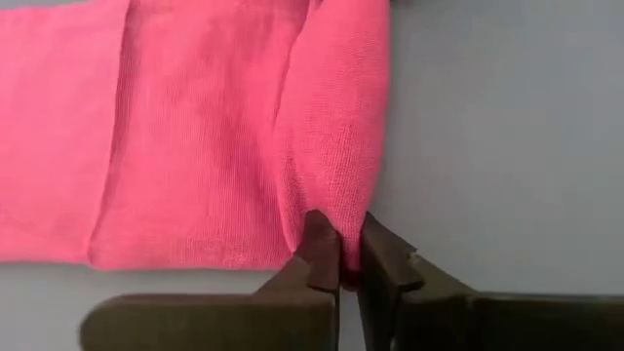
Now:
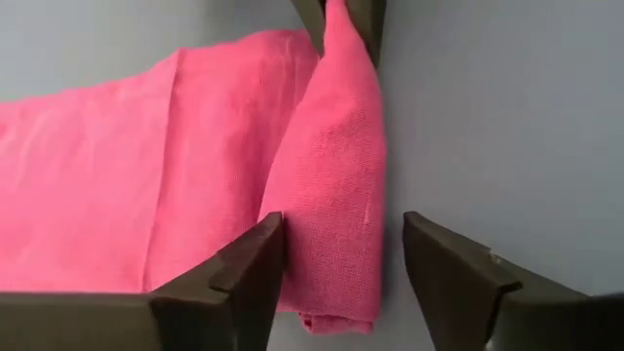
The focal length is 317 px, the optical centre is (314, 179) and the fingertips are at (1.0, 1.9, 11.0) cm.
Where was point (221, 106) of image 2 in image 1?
[191, 55]
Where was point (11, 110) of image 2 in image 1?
out of view
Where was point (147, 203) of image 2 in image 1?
[97, 152]
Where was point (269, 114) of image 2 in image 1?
[246, 70]
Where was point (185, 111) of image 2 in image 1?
[143, 54]
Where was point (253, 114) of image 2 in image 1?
[230, 69]
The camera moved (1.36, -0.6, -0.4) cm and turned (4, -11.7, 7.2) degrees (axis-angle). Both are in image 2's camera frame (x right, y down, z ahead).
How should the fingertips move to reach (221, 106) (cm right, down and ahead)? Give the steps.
In image 1: (191, 55)
Lens distortion: small
Without the rotation = (191, 55) rotated by (-4, 11.7, -7.2) degrees = (251, 97)
Shift in x = 251 - 221 = 30 px
Pixels from centre = 251 - 314 = -63 px
Depth = (focal length × move right - pixels from centre × move ahead) / shift = (317 × 1.36 - (-63) × (-0.4)) / 30 = (431.12 - 25.2) / 30 = 405.92 / 30 = 13.5 cm
Right of the camera = (x - centre x) × depth / focal length = (221 - 314) × 13.5 / 317 = -4.0 cm
Down from the camera = (y - centre y) × depth / focal length = (106 - 179) × 13.5 / 317 = -3.1 cm
From the fingertips = (right, down, depth) - fingertips = (-4.0, -3.1, 13.5) - (1.0, 1.9, 11.0) = (-5.0, -5.0, 2.5) cm
Would closing now pinch that exact spot? no
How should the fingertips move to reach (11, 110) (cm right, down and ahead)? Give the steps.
In image 1: out of view, so can't triangulate
Depth by eye ≈ 18.9 cm
Right of the camera ≈ -18.3 cm
Down from the camera ≈ -4.2 cm
From the fingertips = (right, down, depth) - fingertips = (-18.3, -4.2, 18.9) - (1.0, 1.9, 11.0) = (-19.3, -6.1, 7.9) cm
Would closing now pinch that exact spot? no
